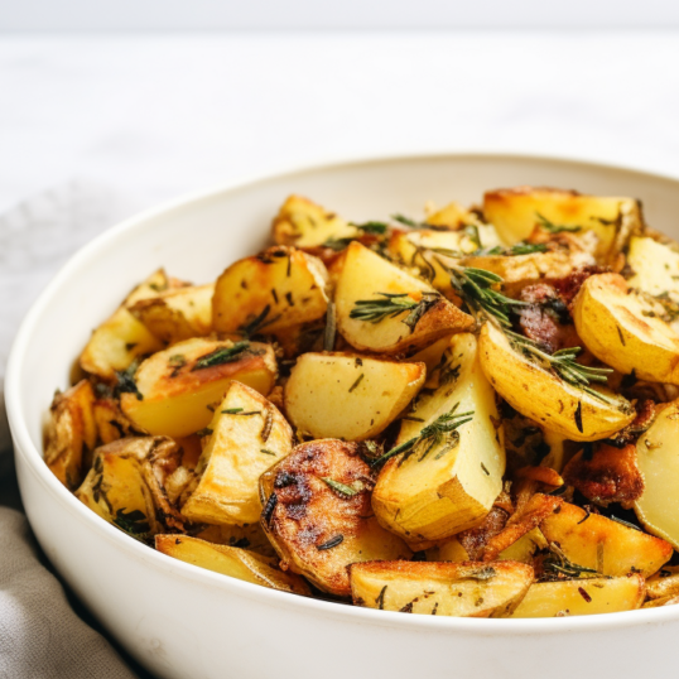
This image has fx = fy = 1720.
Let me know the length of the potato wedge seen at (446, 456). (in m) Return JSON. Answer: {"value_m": 0.054}
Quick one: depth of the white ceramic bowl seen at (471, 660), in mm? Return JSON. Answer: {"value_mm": 409}
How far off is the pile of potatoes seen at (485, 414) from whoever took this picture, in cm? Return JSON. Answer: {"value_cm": 45.5}
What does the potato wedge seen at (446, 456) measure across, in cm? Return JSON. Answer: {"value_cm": 2.8}
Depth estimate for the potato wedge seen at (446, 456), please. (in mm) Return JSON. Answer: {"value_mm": 437}
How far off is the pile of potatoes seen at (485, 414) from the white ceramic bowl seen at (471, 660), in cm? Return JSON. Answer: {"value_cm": 7.4}
